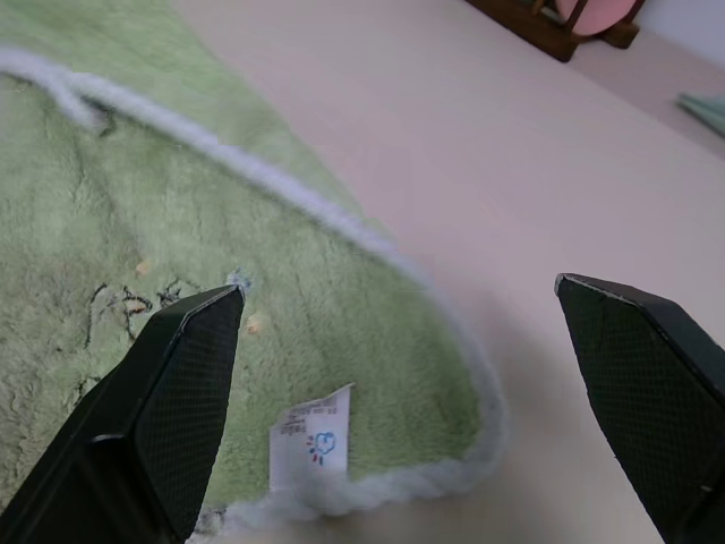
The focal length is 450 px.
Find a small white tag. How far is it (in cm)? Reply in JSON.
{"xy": [308, 436], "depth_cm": 13.6}
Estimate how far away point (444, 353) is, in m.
0.16
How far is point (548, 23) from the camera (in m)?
0.37
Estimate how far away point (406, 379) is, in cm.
15.4
